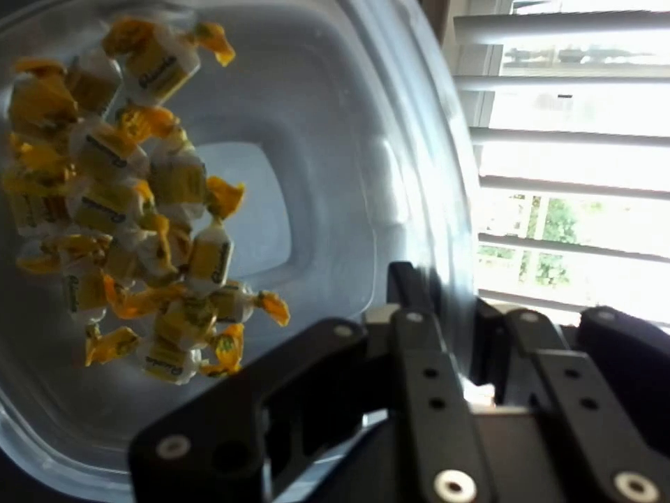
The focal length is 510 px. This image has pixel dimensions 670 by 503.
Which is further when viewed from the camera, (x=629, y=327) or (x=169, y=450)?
(x=629, y=327)

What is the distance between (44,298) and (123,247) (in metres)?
0.04

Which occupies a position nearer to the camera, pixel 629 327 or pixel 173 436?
pixel 173 436

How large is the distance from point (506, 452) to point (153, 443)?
0.194 feet

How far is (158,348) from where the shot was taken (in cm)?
18.8

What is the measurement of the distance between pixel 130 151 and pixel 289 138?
0.207 feet

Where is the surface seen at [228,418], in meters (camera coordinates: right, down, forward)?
(-0.019, 0.030, 0.092)

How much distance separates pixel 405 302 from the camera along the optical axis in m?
0.14

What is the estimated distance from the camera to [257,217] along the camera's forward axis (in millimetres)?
221

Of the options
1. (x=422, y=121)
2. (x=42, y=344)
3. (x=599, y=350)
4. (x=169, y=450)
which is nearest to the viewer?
(x=169, y=450)

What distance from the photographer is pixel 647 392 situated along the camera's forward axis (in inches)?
4.15

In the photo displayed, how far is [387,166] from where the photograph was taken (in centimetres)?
18.3

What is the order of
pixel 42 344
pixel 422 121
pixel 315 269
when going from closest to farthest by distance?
pixel 422 121 < pixel 42 344 < pixel 315 269

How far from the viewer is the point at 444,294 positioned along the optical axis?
0.15m

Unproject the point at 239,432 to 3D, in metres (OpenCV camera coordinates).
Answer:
(-0.017, 0.032, 0.089)

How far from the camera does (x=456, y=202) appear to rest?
0.498 ft

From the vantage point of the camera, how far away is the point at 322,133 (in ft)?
0.65

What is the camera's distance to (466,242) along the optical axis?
5.97 inches

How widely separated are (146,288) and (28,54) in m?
0.09

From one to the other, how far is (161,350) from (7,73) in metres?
0.11

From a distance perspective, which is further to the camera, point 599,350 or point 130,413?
point 130,413

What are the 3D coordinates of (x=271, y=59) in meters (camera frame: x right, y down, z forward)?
(-0.022, -0.068, 0.181)

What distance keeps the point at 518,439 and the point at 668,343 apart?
5.1 cm
